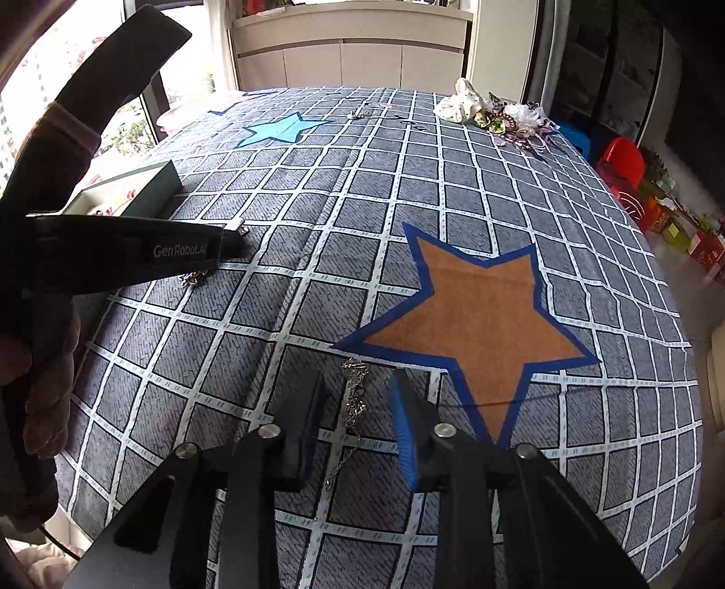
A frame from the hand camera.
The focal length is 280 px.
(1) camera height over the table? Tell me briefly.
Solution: The camera is at 5.0 in.
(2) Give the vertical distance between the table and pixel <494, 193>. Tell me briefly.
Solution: Its height is 0.0 in.
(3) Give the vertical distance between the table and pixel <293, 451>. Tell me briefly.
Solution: It's 1.8 in up.
